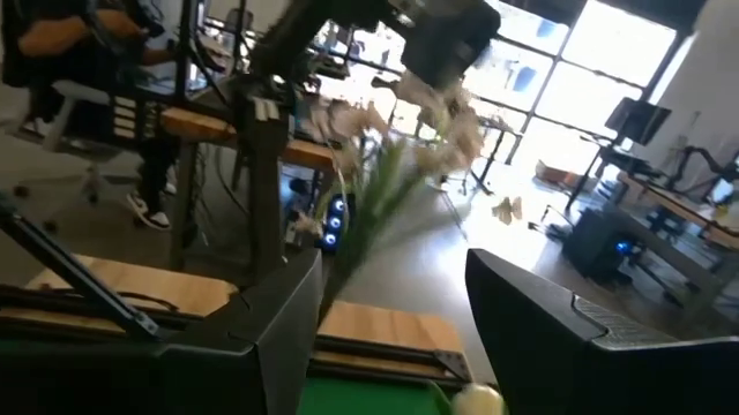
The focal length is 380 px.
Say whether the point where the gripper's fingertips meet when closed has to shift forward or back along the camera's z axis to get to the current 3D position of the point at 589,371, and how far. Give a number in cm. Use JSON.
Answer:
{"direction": "back", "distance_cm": 4.9}

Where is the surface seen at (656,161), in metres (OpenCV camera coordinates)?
(2.797, -0.403, 3.595)

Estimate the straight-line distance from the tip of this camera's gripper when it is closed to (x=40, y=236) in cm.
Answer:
53.5

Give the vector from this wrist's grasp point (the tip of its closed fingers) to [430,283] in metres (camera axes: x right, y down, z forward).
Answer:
(0.398, 0.502, 2.349)

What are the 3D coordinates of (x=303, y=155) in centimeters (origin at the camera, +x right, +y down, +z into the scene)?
(-25.7, -19.4, 149.7)

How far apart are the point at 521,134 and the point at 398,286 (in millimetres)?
3326

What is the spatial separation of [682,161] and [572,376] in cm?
426.5

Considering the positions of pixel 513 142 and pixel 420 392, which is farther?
pixel 513 142

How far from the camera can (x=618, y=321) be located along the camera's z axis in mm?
66

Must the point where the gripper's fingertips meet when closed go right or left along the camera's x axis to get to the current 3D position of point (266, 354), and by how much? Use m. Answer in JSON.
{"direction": "left", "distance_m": 0.026}

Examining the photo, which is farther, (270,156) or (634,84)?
(634,84)

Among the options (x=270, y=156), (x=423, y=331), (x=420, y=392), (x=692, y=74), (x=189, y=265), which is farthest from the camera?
(x=692, y=74)

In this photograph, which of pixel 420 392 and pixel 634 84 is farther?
pixel 634 84

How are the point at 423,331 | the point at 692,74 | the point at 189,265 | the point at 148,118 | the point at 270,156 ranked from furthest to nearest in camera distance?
the point at 692,74
the point at 189,265
the point at 148,118
the point at 423,331
the point at 270,156

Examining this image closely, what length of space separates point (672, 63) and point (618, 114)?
4.717ft

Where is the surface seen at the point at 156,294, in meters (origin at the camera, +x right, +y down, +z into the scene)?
(-0.362, 0.156, 0.639)

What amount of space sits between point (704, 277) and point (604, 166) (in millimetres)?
1511

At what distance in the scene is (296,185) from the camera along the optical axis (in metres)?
2.555

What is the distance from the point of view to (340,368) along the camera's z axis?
606 mm

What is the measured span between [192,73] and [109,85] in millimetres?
316

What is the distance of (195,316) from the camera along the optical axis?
608 mm

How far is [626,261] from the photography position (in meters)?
3.219

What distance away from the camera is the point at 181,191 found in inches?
61.49

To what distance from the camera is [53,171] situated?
2.223 m

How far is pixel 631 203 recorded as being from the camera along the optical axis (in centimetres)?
333.6

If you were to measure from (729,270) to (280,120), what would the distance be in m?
3.175

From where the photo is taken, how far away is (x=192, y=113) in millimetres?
1489
